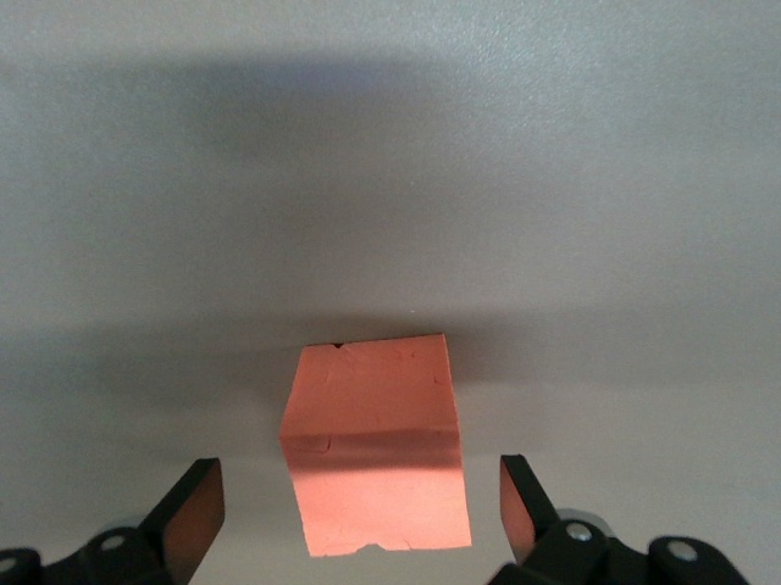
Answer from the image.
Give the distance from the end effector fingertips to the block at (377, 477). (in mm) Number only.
8
